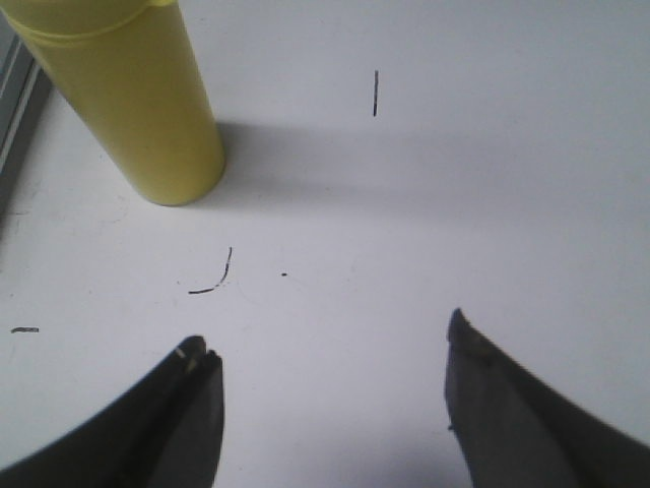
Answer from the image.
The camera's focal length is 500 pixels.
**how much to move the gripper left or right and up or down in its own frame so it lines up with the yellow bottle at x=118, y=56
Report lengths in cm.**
left: 8.3, up: 6.6

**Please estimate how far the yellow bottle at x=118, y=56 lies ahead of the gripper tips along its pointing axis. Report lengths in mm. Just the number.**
109

